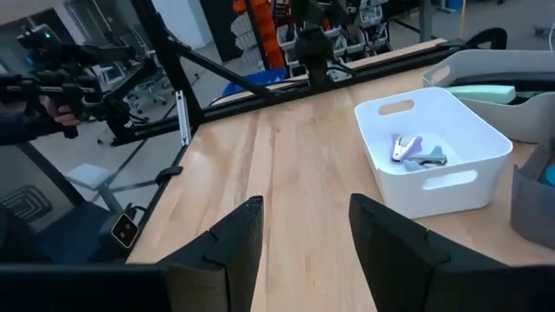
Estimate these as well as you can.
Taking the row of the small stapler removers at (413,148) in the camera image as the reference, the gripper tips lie below it.
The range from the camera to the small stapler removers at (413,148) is 449 mm.
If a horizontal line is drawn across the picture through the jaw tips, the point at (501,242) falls below it.
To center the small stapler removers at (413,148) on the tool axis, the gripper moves 206 mm to the right and 88 mm down.
